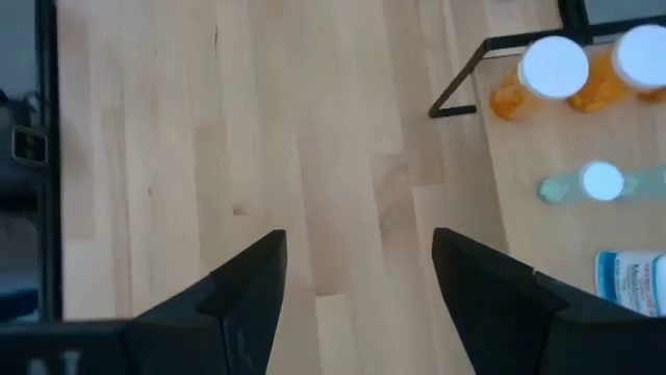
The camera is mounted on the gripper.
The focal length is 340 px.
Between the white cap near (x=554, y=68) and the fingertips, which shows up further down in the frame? the fingertips
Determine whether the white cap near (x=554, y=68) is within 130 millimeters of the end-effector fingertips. no
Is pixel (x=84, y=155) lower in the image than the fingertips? no
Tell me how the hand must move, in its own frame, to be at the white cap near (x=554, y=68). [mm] right 143 millimeters / up 51 millimeters / forward 153 millimeters
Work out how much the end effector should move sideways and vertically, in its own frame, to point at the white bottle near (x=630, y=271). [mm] right 206 millimeters / down 88 millimeters
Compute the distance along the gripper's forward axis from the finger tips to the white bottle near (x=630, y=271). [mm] 113 millimeters
